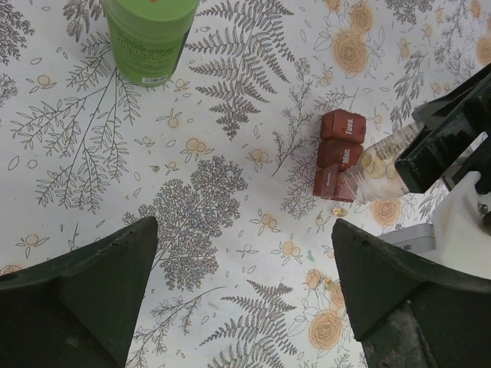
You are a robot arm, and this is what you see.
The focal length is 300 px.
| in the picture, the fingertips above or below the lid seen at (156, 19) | Below. |
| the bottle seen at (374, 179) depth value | 25 cm. |
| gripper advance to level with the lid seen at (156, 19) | 7 cm. |
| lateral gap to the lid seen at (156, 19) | 4 cm left. |
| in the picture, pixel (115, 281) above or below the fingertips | Below. |
